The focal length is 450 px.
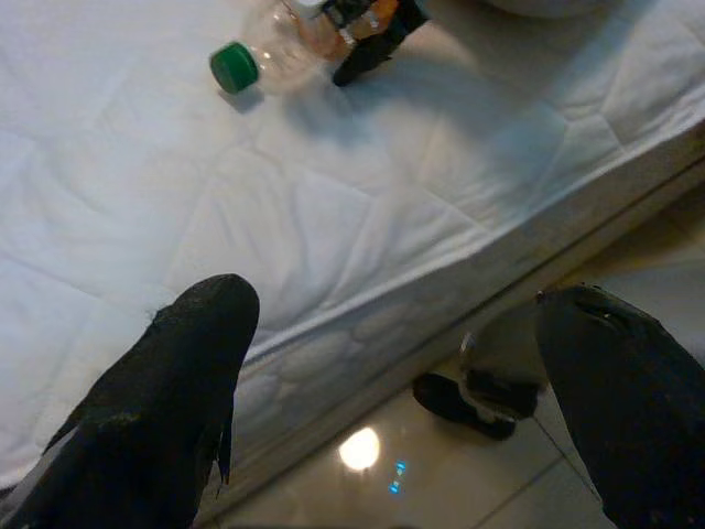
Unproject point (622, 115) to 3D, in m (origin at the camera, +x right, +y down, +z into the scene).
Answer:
(0.217, -0.121, 0.366)

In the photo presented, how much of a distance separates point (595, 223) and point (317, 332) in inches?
14.83

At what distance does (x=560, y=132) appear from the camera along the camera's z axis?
0.351 meters

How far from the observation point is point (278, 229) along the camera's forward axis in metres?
0.296

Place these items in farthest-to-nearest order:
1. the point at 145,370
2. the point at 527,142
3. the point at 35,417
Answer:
the point at 527,142, the point at 35,417, the point at 145,370

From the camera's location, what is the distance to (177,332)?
73 mm

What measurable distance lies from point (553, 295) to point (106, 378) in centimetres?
8.6

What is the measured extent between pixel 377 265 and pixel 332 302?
4.1 cm

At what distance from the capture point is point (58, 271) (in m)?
0.269

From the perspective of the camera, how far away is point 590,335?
81 millimetres

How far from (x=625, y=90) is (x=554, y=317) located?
1.155 ft

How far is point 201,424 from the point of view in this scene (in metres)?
0.072

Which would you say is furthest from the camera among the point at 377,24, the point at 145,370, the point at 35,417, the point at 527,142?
the point at 527,142

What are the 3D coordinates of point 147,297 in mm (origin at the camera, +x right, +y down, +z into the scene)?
(-127, 20, 272)

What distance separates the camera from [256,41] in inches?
12.99

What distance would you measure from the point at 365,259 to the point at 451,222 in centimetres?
7.3

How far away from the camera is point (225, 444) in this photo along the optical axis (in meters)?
0.086

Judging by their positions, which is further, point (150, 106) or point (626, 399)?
point (150, 106)

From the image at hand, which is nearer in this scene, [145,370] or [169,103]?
[145,370]

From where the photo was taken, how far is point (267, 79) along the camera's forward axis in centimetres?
32.3

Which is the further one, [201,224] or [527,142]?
[527,142]

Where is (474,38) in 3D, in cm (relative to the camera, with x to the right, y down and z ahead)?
(9.4, -18.0, 35.9)

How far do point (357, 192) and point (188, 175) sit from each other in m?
0.113
